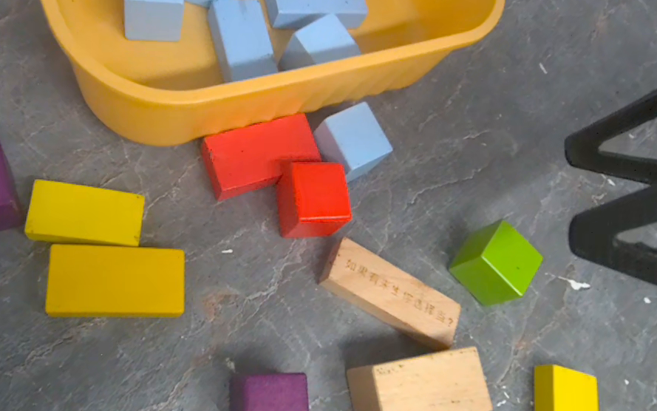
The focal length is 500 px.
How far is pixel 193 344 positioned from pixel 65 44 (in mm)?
135

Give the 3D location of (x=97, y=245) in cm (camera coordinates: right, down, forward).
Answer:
(-10.5, 1.7, 21.2)

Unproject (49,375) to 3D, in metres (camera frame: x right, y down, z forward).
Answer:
(-0.122, 0.070, 0.200)

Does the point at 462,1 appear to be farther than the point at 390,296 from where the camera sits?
Yes

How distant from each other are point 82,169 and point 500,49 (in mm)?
298

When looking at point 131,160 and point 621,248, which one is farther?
point 131,160

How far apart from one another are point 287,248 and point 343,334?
0.167 ft

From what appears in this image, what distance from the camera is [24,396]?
0.635 feet

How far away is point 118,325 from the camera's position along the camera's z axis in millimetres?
218

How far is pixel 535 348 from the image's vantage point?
309 mm

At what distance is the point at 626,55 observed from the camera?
43.7cm

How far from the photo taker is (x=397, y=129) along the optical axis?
12.63 inches

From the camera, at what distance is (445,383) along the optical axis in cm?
24.3

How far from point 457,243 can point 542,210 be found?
2.87 inches

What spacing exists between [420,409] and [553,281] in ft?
0.470

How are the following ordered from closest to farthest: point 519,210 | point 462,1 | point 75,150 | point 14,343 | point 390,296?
point 14,343, point 75,150, point 390,296, point 462,1, point 519,210

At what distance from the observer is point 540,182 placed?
354 millimetres

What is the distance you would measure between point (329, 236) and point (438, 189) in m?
0.082

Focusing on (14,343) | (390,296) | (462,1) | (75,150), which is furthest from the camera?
(462,1)

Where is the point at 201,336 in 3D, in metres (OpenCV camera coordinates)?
(-0.062, 0.060, 0.232)

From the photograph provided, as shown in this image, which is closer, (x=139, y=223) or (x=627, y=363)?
(x=139, y=223)

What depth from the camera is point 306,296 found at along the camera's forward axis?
260mm

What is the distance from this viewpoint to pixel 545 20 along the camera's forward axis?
411 mm
